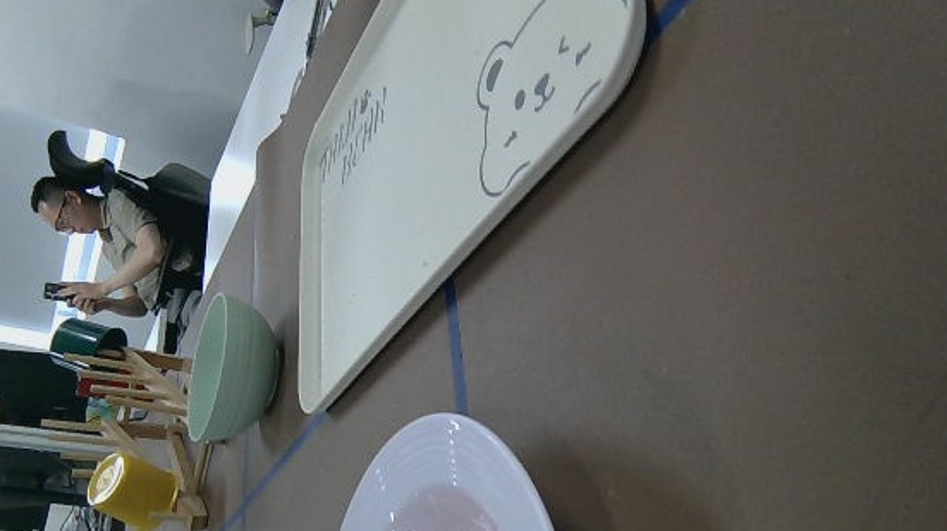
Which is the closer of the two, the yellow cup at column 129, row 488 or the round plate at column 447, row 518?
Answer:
The round plate.
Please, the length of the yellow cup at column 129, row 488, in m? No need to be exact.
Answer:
Roughly 0.09 metres.
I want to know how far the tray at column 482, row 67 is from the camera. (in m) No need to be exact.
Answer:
Roughly 0.43 metres.
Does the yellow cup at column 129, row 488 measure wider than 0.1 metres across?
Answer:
No.
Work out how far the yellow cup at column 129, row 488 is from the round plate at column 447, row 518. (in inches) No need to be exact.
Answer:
Roughly 24 inches.
